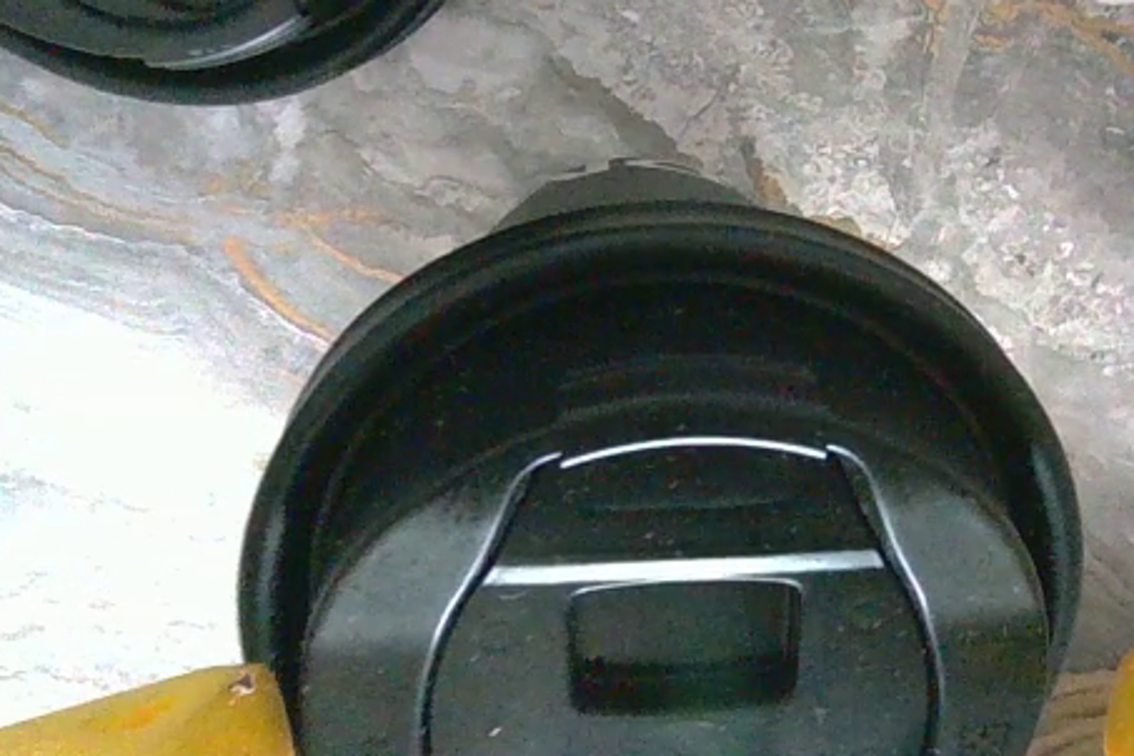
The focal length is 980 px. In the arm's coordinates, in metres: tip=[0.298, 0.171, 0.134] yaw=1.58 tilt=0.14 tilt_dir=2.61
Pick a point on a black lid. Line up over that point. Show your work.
Black lid: pixel (662, 599)
Spot straight below the gripper: (700, 706)
Gap right in the picture ≈ -0.004 m
Gap up in the picture ≈ 0.017 m
Picture right, in the arm's axes = (cos(yaw), sin(yaw)) = (cos(1.58), sin(1.58)) = (-0.009, 1.000)
Picture up, in the arm's axes = (-sin(yaw), cos(yaw)) = (-1.000, -0.009)
Move = gap right × picture right + gap up × picture up = -0.004 × (-0.009, 1.000) + 0.017 × (-1.000, -0.009) = (-0.017, -0.004) m
Goal = tip + move = (0.298, 0.171) + (-0.017, -0.004) = (0.281, 0.167) m
Length of the move = √((-0.017)² + (-0.004)²) = 0.017 m
Lined up before the move (within 0.02 m)? 0.017 < 0.02, so yes
